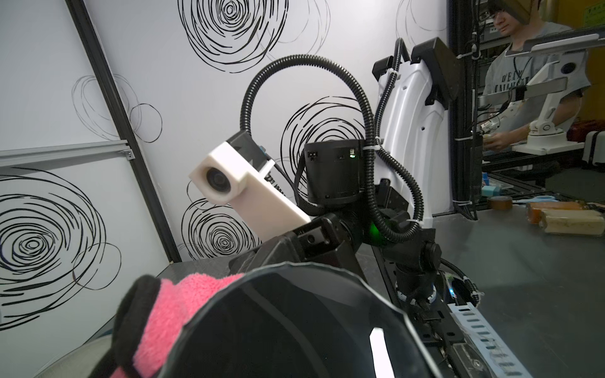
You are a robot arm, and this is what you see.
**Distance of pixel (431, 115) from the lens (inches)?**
12.9 inches.

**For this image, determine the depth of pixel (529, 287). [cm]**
38.0 centimeters.

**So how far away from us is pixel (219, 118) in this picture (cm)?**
67.4 centimeters.

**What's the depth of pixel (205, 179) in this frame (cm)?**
14.6 centimeters.

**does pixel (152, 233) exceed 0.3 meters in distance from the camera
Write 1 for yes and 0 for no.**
1

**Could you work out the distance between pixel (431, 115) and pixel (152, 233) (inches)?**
35.3 inches.

